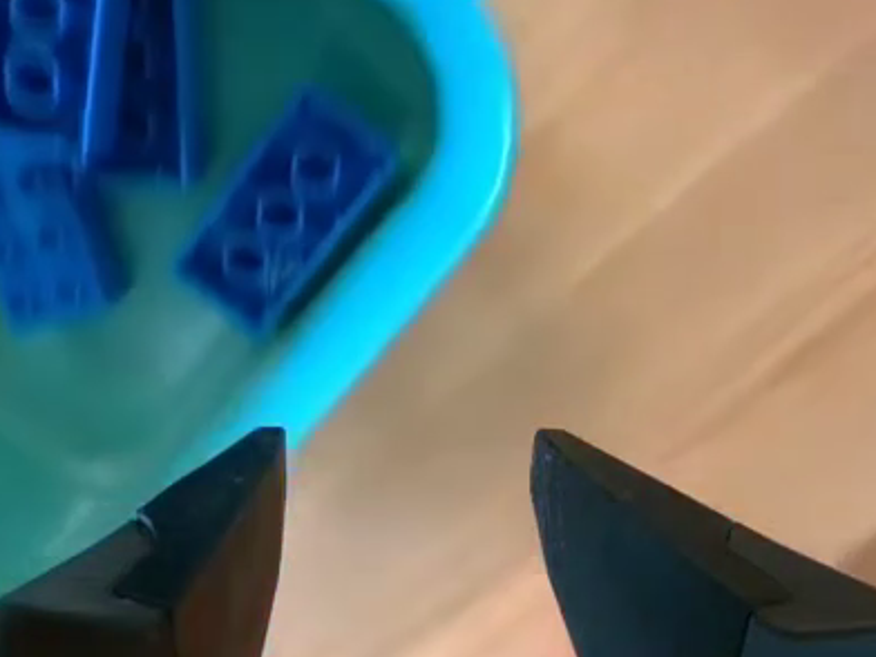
If an object at the centre and the blue brick @ [139, 144] were listed from left to right, would the blue brick @ [139, 144] be listed after or before the centre object? Before.
If the blue brick @ [139, 144] is going to bump into the blue block @ [289, 220] by moving sideways, it has to move which way in the picture, right or left? Right.
